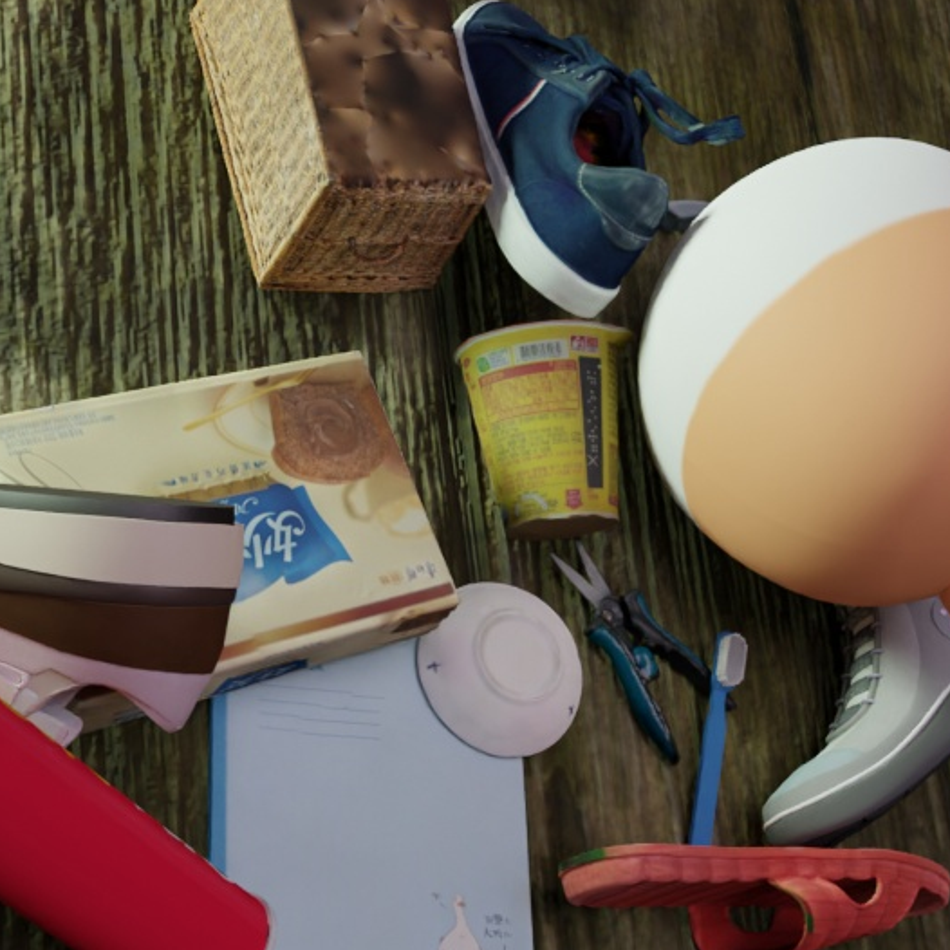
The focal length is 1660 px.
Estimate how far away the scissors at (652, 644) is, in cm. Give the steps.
Edges: (554, 555), (700, 700)
Physical size parallel to the image plane ~ 12.4 cm
Apparent size = sqrt((700 - 554)**2 + (700 - 555)**2) = 206 px
Distance = focal length * physical size / apparent size = 1660 * 12.4 / 206 = 99.9 cm
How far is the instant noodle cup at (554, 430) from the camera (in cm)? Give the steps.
Edges: (545, 320), (545, 538)
Physical size parallel to the image plane ~ 12.8 cm
Apparent size = 538 - 320 = 218 px
Distance = focal length * physical size / apparent size = 1660 * 12.8 / 218 = 97.5 cm
